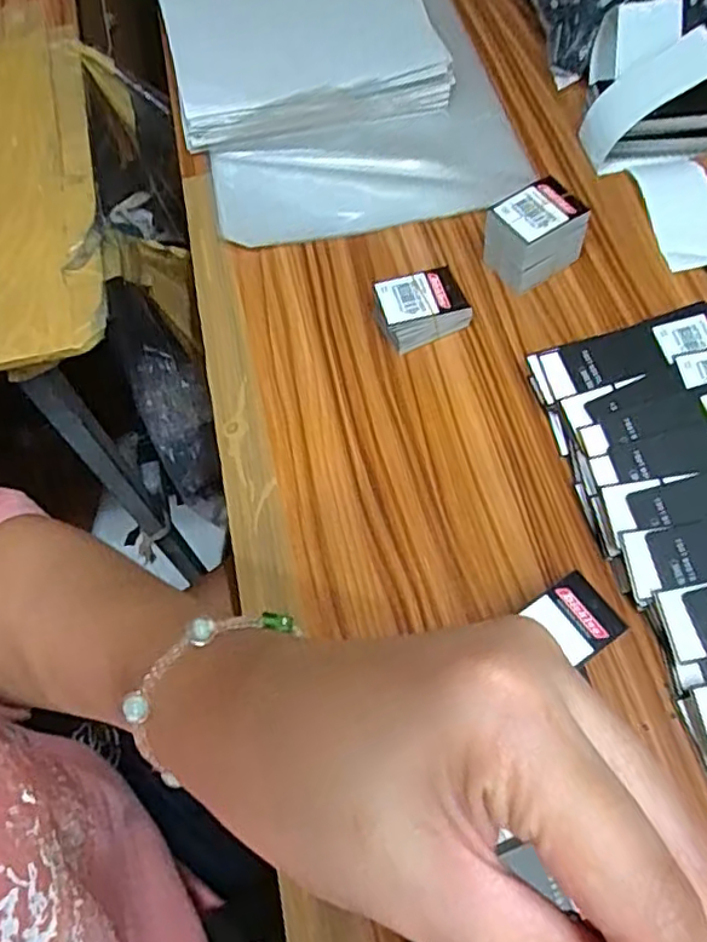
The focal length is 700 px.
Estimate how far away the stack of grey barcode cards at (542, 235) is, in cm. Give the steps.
Edges: (486, 264), (584, 204)
True size ≈ 7.4 cm
Size in pixels = √((584 − 486)² + (264 − 204)²) = 115 px
Distance from the camera = focal length × true size ÷ size in pixels = 700 × 7.4 ÷ 115 = 45.0 cm
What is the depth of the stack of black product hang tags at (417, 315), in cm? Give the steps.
Edges: (378, 323), (460, 288)
True size ≈ 5.7 cm
Size in pixels = √((460 − 378)² + (323 − 288)²) = 89 px
Distance from the camera = focal length × true size ÷ size in pixels = 700 × 5.7 ÷ 89 = 44.8 cm
